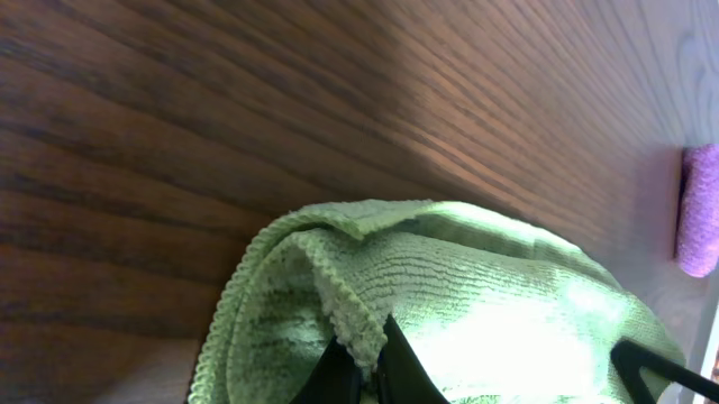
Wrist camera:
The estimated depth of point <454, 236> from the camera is 141 millimeters.
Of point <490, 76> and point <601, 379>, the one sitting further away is point <601, 379>.
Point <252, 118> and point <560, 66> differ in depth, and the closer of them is point <252, 118>.
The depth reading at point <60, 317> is 75 millimeters.
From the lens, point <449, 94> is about 138 millimeters away.
